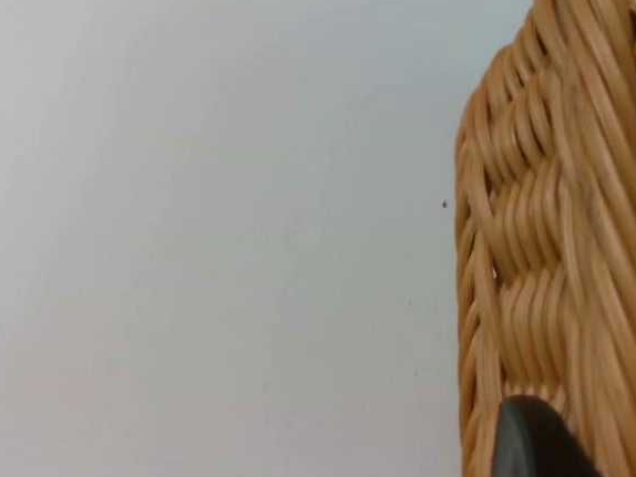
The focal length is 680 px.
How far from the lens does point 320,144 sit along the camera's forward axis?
12.16 inches

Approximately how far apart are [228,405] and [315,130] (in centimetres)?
13.0

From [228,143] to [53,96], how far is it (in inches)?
2.73

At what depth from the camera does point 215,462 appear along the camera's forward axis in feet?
0.791

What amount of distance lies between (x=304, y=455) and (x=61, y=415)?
0.087 metres

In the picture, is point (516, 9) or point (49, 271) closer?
point (49, 271)

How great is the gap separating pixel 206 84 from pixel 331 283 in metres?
0.101

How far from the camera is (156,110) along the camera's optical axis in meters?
0.281

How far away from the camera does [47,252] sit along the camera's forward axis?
0.797 feet

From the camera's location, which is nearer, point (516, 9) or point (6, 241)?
point (6, 241)

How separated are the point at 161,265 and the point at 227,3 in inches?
5.19

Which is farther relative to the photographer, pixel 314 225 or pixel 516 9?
pixel 516 9

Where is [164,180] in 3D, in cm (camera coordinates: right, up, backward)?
(-6.1, 2.3, -27.1)

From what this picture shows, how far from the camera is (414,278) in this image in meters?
0.304

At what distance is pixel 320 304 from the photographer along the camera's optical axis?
279 millimetres

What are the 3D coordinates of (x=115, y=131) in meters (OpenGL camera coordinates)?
(-0.079, 0.042, -0.270)

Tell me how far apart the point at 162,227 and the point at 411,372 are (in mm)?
119

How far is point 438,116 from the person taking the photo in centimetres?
34.6

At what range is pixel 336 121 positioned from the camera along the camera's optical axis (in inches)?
12.51

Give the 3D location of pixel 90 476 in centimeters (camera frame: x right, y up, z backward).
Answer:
(-7.4, -7.8, -22.3)

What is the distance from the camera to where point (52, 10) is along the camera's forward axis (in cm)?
27.7
